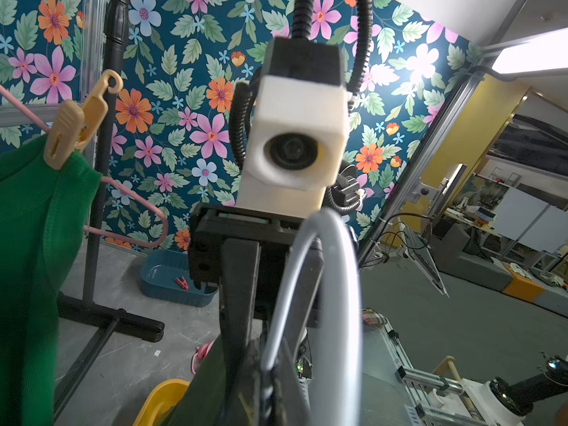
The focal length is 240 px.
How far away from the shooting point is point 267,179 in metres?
0.10

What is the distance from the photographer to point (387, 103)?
766 mm

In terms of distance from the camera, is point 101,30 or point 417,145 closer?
point 101,30

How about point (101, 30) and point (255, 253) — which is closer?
point (255, 253)

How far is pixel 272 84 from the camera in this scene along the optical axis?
0.274ft

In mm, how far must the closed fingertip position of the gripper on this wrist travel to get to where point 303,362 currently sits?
714

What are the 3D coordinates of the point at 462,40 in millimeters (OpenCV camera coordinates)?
(504, -459, 711)

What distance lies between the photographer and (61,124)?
14.5 cm

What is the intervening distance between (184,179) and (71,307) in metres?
0.46

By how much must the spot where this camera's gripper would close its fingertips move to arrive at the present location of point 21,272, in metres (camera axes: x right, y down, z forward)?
(-0.212, -0.005, 0.089)

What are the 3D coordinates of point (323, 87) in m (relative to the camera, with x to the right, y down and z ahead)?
(0.013, -0.041, 0.083)

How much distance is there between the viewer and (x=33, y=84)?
52.2 centimetres

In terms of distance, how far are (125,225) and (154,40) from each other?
0.60 m

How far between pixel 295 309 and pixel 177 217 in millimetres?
867

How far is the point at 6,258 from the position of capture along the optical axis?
0.582 ft

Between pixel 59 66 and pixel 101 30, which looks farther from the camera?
pixel 101 30

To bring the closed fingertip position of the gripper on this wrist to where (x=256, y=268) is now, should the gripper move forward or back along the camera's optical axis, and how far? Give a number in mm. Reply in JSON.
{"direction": "forward", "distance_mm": 32}

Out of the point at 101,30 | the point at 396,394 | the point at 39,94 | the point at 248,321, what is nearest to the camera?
the point at 248,321

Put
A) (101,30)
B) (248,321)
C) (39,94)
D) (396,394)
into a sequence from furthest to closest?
(396,394)
(101,30)
(39,94)
(248,321)

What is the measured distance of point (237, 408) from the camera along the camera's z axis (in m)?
0.06

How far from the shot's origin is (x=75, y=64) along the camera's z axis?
620 mm

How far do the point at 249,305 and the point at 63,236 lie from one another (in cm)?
17.3

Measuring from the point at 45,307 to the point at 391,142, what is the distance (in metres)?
0.89

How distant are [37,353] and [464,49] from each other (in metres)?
1.07

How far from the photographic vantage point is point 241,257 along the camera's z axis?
127 mm

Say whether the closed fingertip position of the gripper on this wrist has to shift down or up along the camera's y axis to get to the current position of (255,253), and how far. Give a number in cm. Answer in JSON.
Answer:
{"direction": "up", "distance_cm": 3.0}

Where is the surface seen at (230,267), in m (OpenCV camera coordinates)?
(-0.029, 0.027, 0.124)
